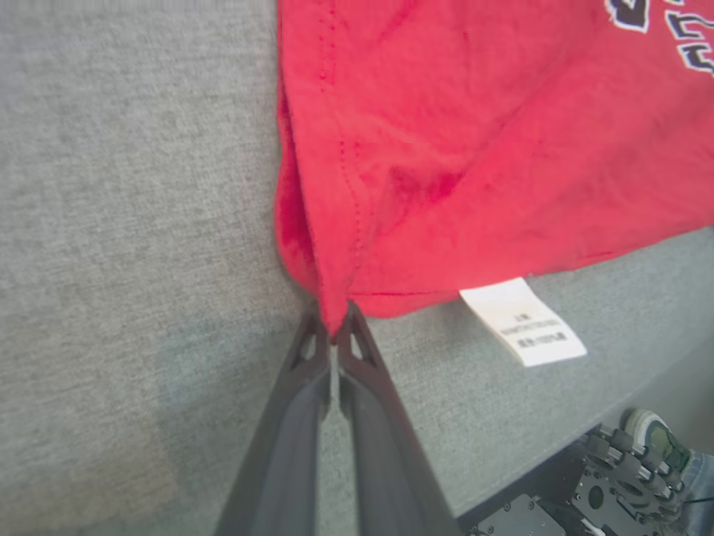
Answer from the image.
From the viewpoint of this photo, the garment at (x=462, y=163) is 12.6 centimeters away.
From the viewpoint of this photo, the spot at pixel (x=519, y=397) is 15.1 centimeters away.
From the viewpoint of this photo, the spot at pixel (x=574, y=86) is 14.8 centimeters away.
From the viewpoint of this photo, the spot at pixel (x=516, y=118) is 13.8 centimeters away.
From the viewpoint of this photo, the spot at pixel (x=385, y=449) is 6.2 centimeters away.
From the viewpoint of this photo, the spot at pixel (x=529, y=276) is 15.0 centimeters away.
